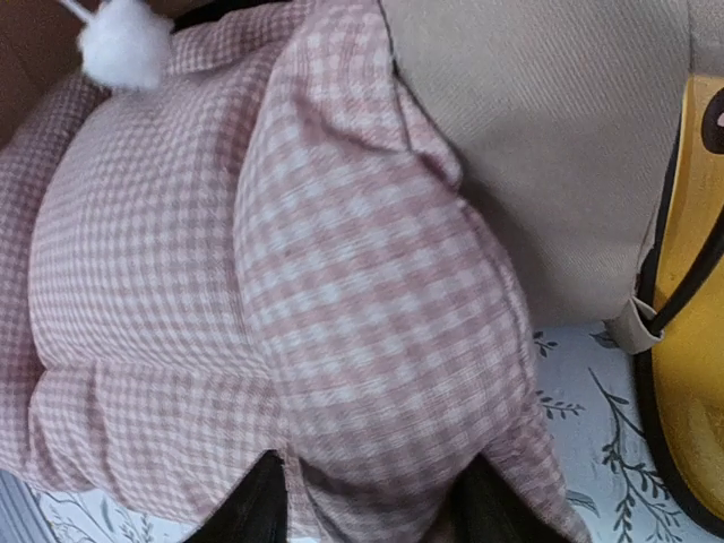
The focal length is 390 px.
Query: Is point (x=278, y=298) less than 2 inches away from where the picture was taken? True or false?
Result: False.
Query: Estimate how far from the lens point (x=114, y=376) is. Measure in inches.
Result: Around 5.5 inches.
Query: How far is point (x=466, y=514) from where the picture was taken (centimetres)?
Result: Around 6.6 centimetres.
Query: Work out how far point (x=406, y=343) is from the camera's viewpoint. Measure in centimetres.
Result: Around 6.9 centimetres.
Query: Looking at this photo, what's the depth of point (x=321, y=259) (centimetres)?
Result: Around 7.5 centimetres.
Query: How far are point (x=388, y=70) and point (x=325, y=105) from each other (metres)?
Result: Around 0.016 metres.
